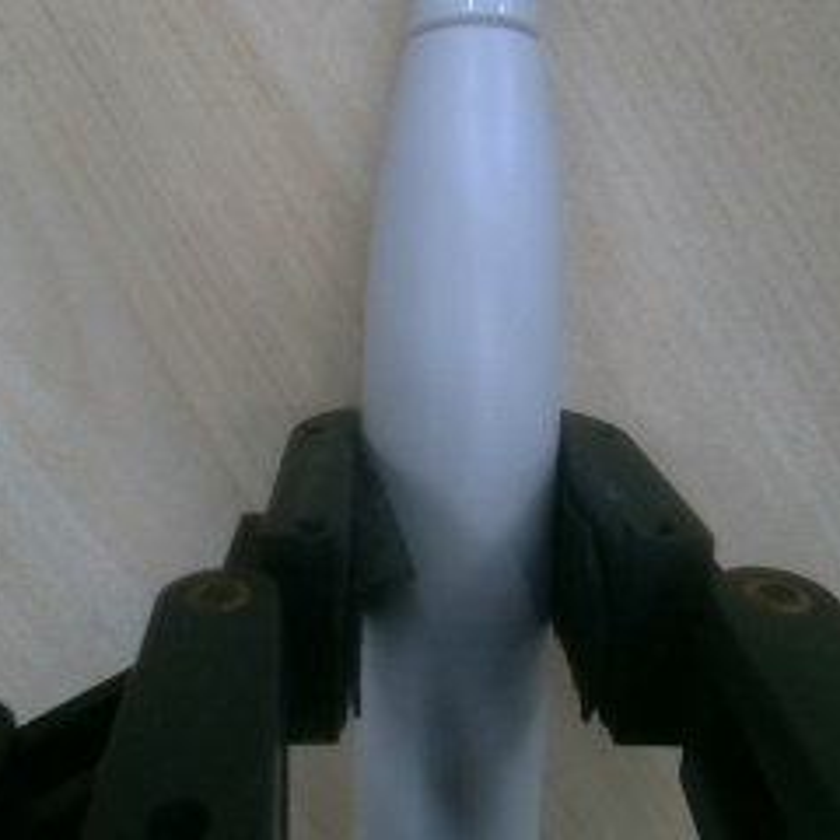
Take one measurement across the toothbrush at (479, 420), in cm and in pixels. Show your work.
Physical size ≈ 2.3 cm
Opposite edges: (365, 419), (558, 421)
Size in the image = √((558 − 365)² + (421 − 419)²) = 193 px
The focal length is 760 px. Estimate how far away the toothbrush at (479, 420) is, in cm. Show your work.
Depth = focal length × physical size / size in the image = 760 × 2.3 / 193 = 9.1 cm
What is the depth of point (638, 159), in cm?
10.7
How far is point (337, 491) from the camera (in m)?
0.08
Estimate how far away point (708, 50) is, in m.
0.10
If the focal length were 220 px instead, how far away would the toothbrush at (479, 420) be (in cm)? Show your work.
Depth = focal length × physical size / size in the image = 220 × 2.3 / 193 = 2.6 cm
